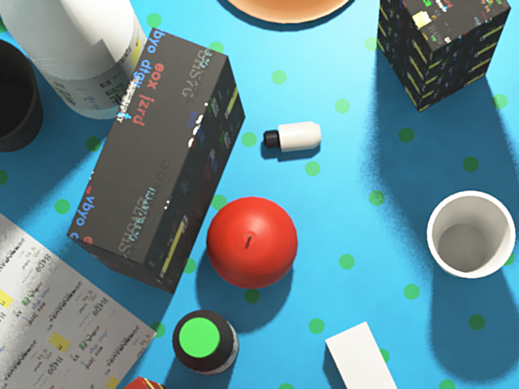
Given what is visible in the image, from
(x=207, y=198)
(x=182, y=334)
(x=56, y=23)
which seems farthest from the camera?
(x=207, y=198)

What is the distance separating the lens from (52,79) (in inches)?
51.54

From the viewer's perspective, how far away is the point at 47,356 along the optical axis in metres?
1.415

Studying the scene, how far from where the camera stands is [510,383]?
4.571ft

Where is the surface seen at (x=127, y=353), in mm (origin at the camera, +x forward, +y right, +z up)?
(1412, -109, -132)

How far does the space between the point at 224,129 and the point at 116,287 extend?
18.0 centimetres

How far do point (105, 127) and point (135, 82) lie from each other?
0.234 m

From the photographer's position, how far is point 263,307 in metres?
1.412

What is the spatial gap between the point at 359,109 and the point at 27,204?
0.956 feet

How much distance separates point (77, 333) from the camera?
1.416 metres

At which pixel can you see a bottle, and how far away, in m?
(205, 342), 1.298 m

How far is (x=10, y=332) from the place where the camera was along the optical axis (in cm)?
141.9

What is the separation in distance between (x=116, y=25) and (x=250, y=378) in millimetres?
340

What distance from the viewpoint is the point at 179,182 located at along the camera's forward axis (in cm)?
121.5

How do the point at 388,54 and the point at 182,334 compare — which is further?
the point at 388,54

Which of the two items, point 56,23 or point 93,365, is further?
point 93,365

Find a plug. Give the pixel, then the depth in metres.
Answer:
[293, 137], 1.410 metres

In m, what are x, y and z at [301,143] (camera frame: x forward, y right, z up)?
(1.412, 0.035, 0.042)

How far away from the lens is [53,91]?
144.8cm
